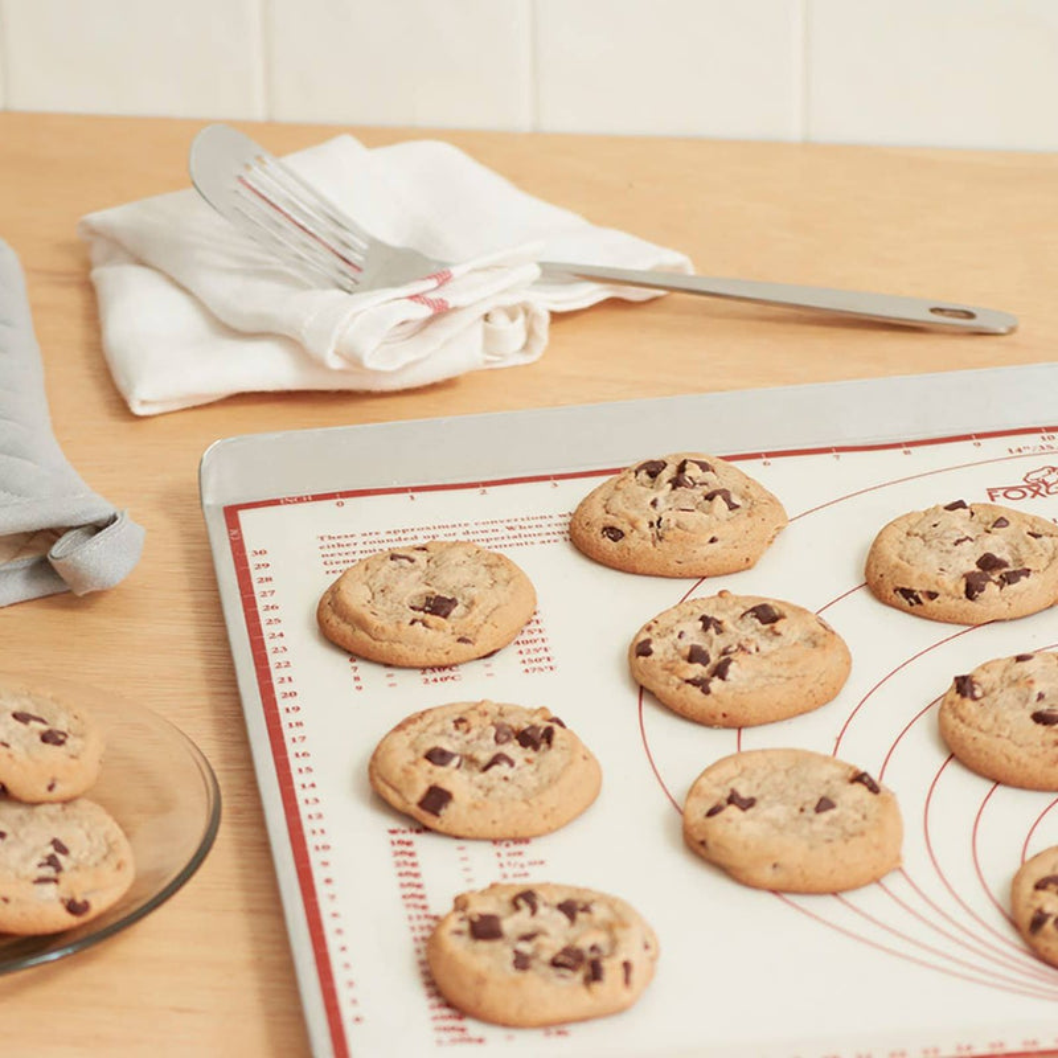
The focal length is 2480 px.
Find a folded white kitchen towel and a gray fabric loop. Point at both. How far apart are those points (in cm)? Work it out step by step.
Folded white kitchen towel: at (337, 336), depth ~ 96.7 cm
Gray fabric loop: at (98, 554), depth ~ 84.8 cm
Gap across the image ~ 11.1 cm
Depth gap = 96.7 - 84.8 = 11.9 cm
Total distance = sqrt(gap across the image**2 + depth gap**2) = sqrt(11.1**2 + 11.9**2) = 16.3 cm
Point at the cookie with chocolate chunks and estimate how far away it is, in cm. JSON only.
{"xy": [484, 771], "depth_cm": 76.1}
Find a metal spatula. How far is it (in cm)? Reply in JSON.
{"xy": [382, 263], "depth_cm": 102.8}
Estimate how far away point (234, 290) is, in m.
1.013
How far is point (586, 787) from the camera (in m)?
0.758
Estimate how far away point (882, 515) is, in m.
0.897
